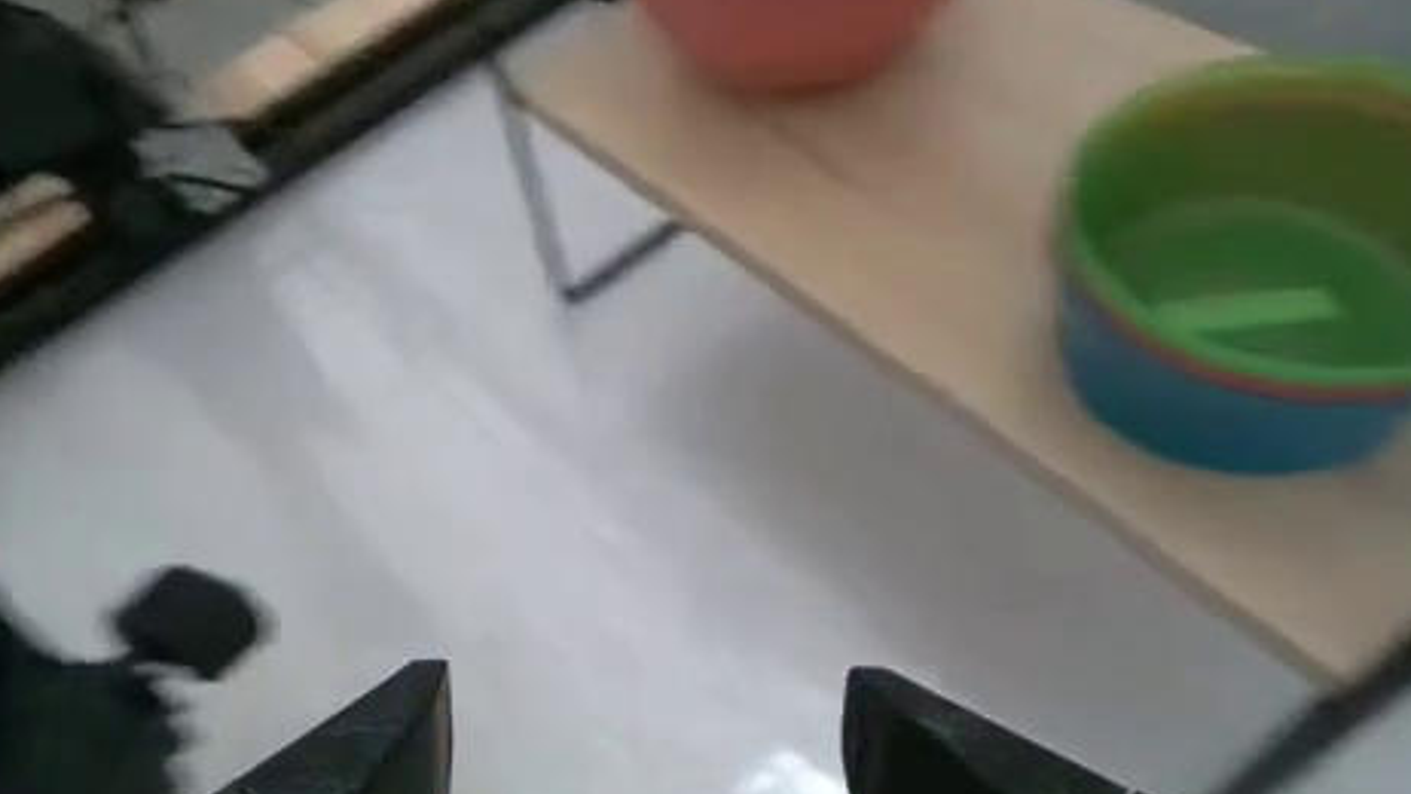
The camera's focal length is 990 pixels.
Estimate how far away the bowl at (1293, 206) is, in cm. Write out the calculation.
True size ~ 12.4 cm
Opposite edges: (1291, 62), (1291, 471)
Apparent size = 471 - 62 = 409 px
Depth = focal length * true size / apparent size = 990 * 12.4 / 409 = 30.0 cm
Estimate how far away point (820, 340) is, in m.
0.548
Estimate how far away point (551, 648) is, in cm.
48.4
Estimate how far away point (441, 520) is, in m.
0.536
